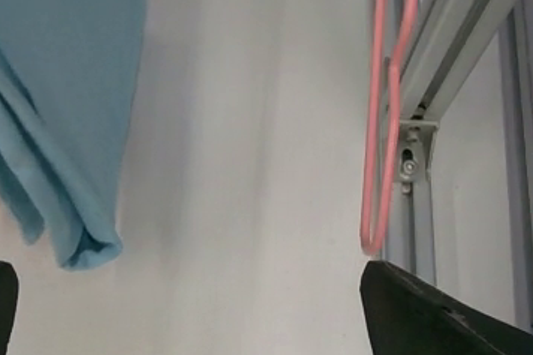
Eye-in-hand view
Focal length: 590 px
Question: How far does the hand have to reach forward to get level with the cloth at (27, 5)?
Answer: 19.5 cm

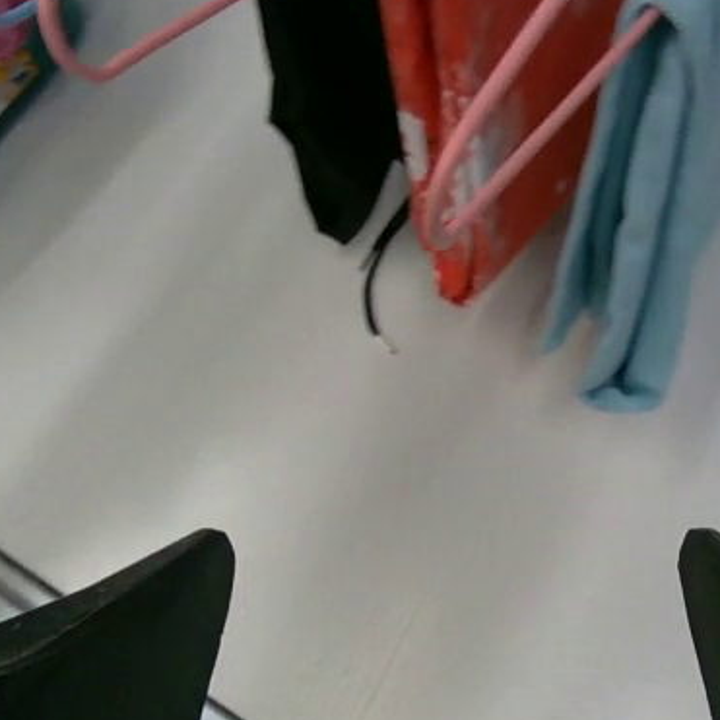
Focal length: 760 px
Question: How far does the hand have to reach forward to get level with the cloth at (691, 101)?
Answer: 18.9 cm

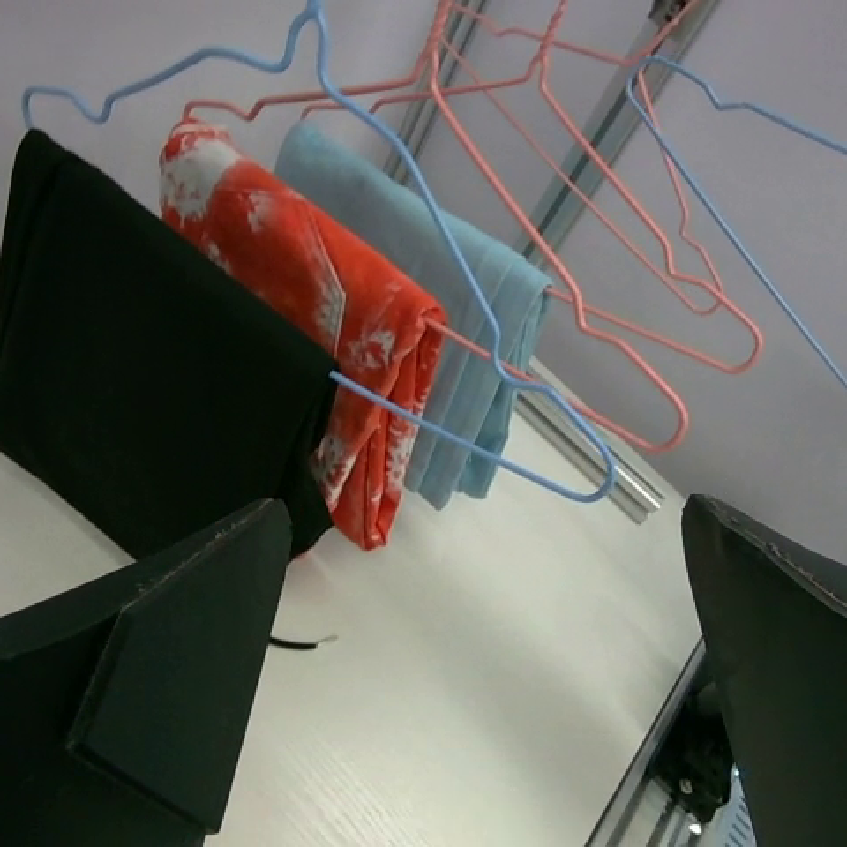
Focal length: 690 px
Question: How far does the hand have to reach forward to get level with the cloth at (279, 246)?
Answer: 27.9 cm

